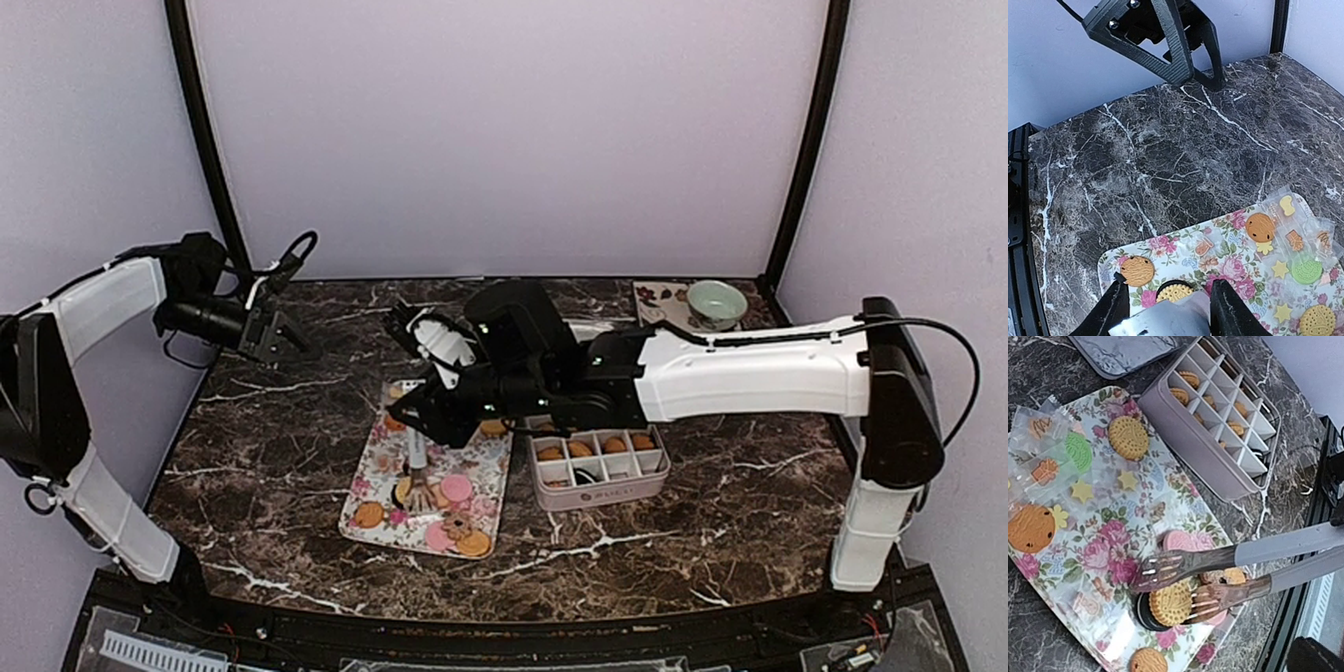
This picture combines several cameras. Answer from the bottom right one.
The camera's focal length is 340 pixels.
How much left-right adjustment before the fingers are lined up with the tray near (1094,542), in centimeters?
left by 4.8cm

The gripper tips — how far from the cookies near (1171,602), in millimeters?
roughly 219mm

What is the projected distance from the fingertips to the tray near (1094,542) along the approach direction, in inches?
roughly 7.7in

